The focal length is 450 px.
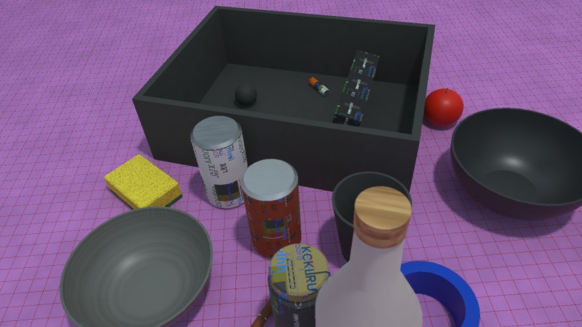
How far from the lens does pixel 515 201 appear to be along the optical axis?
52.5 cm

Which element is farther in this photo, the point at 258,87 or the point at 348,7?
the point at 348,7

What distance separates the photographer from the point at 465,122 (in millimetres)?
634

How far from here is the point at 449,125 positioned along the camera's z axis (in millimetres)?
742

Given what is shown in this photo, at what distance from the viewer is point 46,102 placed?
84.9 cm

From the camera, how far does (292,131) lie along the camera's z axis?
59.0 centimetres

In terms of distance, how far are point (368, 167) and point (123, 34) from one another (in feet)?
2.36

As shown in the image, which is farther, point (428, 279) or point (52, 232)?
point (52, 232)

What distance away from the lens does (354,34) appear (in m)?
0.79

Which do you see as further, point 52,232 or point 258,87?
point 258,87

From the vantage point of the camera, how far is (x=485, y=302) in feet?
1.70

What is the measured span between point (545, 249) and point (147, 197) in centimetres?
52.5

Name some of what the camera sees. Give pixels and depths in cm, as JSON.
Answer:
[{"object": "bowl", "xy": [521, 163], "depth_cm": 65.8}, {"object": "can", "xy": [220, 159], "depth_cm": 56.6}, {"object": "box", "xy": [356, 90], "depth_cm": 67.6}]

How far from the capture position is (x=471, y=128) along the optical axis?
2.134 feet

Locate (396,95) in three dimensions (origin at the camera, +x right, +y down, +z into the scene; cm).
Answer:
(18.9, -12.3, 80.4)

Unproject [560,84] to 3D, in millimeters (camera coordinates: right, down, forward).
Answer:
(487, -143, 806)

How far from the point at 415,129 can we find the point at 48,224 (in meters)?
0.52

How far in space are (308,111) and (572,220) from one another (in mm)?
427
